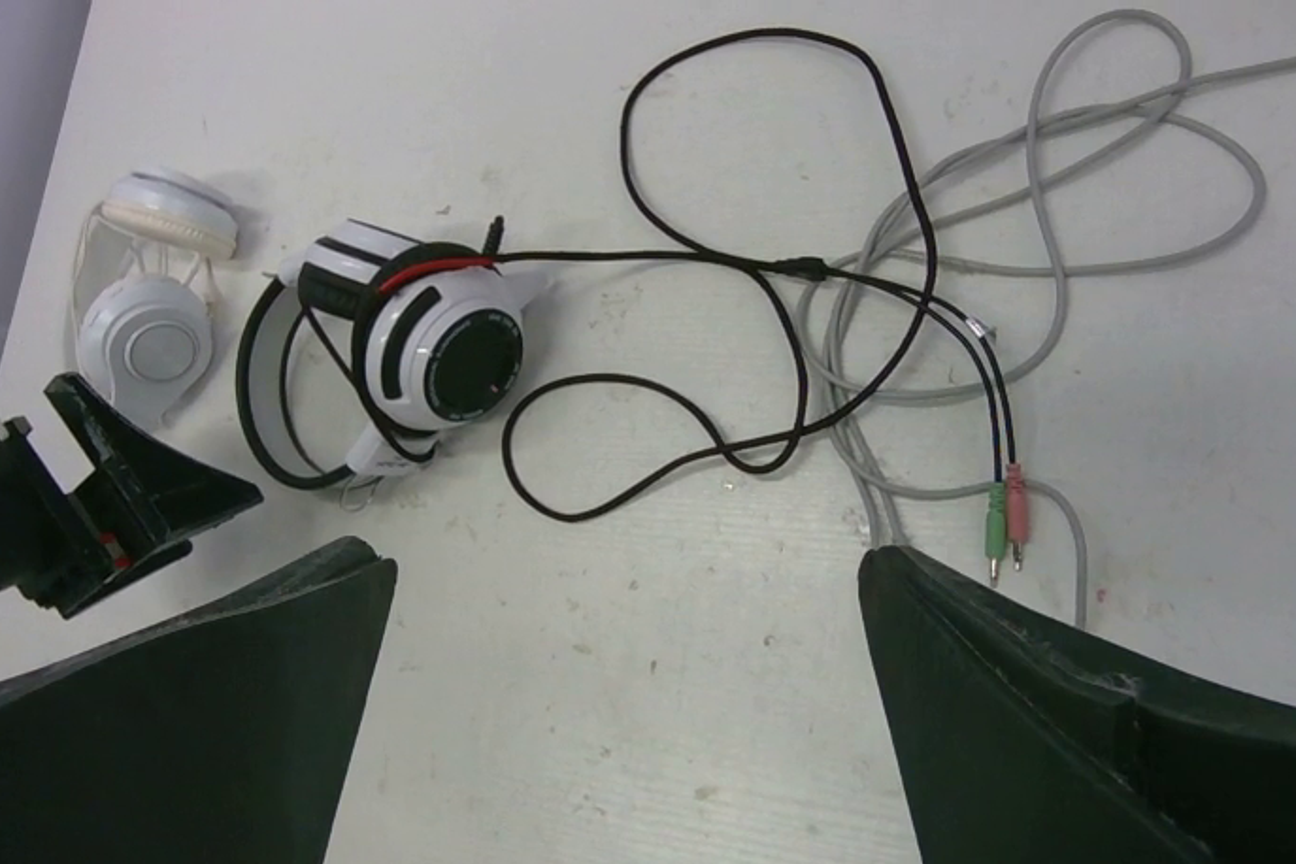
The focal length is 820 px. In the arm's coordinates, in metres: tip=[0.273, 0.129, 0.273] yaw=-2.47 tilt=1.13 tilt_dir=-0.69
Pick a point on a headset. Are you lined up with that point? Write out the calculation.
Headset: pixel (423, 297)
Going straight down, the gripper lands at: (855, 602)
Offset right in the picture ≈ -0.192 m
Offset up in the picture ≈ 0.151 m
Picture right, in the arm's axes = (cos(yaw), sin(yaw)) = (cos(-2.47), sin(-2.47)) = (-0.783, -0.622)
Picture up, in the arm's axes = (-sin(yaw), cos(yaw)) = (0.622, -0.783)
Move = offset right * picture right + offset up * picture up = -0.192 * (-0.783, -0.622) + 0.151 * (0.622, -0.783) = (0.244, 0.001) m
New position = tip + move = (0.273, 0.129) + (0.244, 0.001) = (0.517, 0.130) m
Distance to move = sqrt(0.244^2 + 0.001^2) = 0.244 m
Lined up (within 0.02 m)? 0.244 >= 0.02, so no
